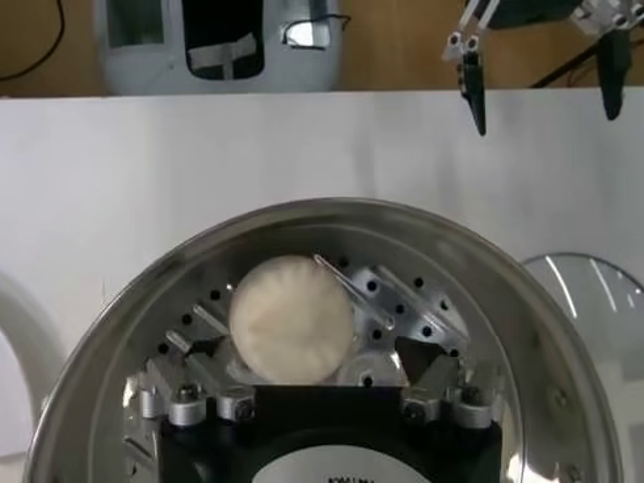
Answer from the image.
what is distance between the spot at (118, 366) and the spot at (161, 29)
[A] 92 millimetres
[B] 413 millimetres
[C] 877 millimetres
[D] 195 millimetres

[C] 877 millimetres

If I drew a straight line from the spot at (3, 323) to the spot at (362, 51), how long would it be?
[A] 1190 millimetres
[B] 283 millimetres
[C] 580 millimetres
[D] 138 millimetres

[A] 1190 millimetres

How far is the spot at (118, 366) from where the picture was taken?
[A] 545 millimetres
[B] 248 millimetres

[B] 248 millimetres

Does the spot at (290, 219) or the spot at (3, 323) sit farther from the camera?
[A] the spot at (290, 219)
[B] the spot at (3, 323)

[B] the spot at (3, 323)

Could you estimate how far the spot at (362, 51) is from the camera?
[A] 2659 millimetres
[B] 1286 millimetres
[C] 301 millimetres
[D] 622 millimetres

[B] 1286 millimetres

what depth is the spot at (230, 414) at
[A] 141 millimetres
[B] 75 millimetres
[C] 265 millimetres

[A] 141 millimetres

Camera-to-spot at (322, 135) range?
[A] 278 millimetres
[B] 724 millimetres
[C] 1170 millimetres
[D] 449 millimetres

[D] 449 millimetres

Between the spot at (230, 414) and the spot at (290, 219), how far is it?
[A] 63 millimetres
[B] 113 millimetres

[B] 113 millimetres

